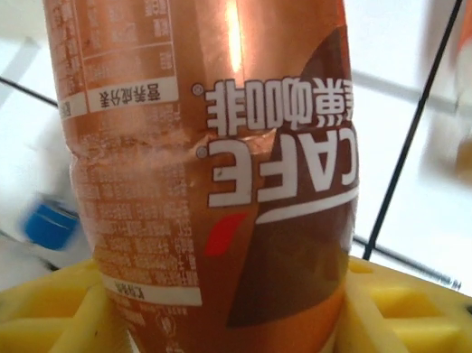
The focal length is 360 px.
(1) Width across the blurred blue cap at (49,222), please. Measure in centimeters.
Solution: 2.9cm
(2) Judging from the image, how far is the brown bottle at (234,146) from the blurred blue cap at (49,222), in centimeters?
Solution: 18.4cm
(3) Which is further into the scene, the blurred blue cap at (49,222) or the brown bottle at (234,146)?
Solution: the blurred blue cap
